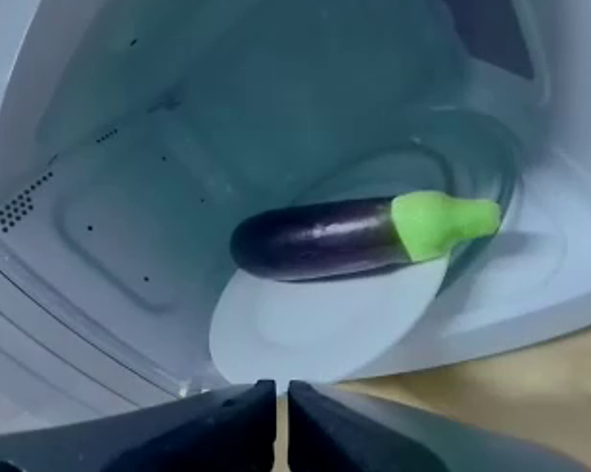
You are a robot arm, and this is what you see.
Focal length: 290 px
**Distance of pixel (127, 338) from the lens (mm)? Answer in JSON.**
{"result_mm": 190}

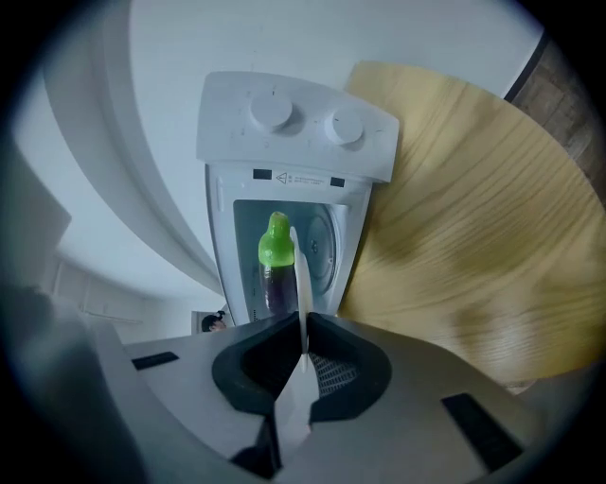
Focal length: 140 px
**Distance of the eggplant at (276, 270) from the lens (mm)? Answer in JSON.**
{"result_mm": 111}

